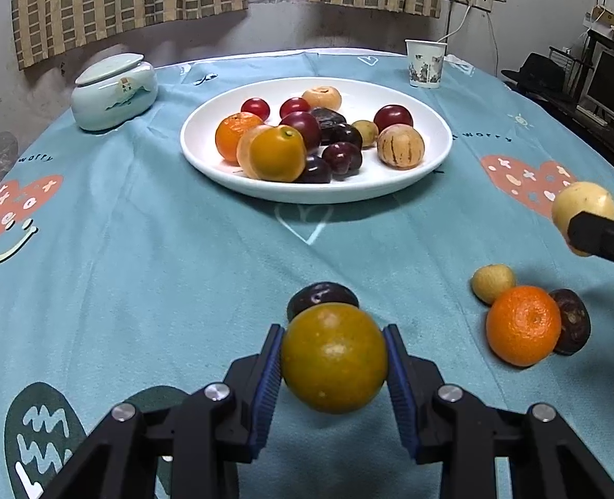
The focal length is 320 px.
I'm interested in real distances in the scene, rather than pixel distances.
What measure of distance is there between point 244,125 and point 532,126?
0.414m

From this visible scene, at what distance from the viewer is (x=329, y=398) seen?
9.1cm

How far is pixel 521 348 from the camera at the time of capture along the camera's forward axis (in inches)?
5.16

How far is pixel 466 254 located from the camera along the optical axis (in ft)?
0.656

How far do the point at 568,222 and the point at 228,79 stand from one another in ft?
1.609

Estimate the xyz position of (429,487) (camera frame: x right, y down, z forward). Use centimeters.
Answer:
(5.1, 10.5, 10.4)

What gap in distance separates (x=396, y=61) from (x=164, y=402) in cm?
66.6

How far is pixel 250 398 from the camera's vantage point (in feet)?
0.256

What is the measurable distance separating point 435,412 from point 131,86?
45.4cm

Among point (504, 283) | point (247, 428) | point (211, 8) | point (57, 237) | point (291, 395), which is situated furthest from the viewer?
point (211, 8)

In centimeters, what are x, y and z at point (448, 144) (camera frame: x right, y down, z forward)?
(11.8, -9.0, 24.2)

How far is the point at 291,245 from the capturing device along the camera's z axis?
8.03 inches

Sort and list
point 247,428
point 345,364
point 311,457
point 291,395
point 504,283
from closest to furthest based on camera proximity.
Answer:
point 247,428, point 345,364, point 311,457, point 291,395, point 504,283

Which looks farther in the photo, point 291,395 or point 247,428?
point 291,395

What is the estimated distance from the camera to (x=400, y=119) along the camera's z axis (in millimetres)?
275

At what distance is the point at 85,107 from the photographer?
1.050ft

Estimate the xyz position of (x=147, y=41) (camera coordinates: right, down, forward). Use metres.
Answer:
(-0.569, -0.709, 0.834)

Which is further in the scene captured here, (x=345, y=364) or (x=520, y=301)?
(x=520, y=301)

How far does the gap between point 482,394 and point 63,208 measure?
1.146 ft

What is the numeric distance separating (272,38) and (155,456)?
1.169 m

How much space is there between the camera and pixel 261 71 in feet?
1.595

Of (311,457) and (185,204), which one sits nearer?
(311,457)

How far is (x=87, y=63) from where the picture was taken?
0.810 metres
